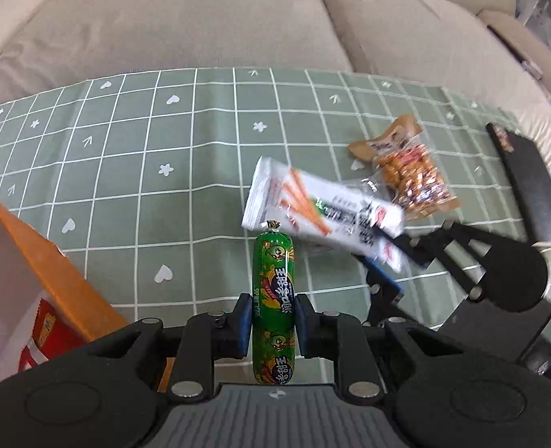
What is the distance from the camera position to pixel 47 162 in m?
0.252

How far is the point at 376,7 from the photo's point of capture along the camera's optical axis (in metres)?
0.487

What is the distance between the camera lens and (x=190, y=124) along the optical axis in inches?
11.50

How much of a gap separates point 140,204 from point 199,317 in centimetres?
18.5

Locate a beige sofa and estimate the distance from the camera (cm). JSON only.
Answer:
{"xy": [195, 21], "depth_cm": 38.0}

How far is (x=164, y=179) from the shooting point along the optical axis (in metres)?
0.261

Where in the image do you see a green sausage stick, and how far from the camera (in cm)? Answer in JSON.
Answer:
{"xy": [273, 283], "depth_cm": 14.1}

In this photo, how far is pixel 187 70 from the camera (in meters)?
0.332

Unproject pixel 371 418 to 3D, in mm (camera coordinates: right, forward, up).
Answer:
(20, 50, -40)

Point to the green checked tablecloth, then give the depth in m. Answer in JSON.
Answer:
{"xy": [114, 170], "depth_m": 0.258}

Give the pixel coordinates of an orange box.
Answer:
(45, 259)

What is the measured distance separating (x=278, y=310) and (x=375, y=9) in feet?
2.068

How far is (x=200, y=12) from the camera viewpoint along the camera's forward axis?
1.283 ft

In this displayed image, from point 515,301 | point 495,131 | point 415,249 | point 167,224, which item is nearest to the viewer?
point 515,301

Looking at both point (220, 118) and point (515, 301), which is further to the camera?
point (220, 118)

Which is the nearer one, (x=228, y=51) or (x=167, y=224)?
(x=167, y=224)

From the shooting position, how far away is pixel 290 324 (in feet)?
0.452

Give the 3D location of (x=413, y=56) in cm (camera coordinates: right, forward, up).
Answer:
(24.0, 42.7, 29.3)

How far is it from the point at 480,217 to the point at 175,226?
0.330m

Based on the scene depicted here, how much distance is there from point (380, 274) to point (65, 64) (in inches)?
19.51

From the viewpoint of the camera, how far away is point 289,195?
22.9 cm
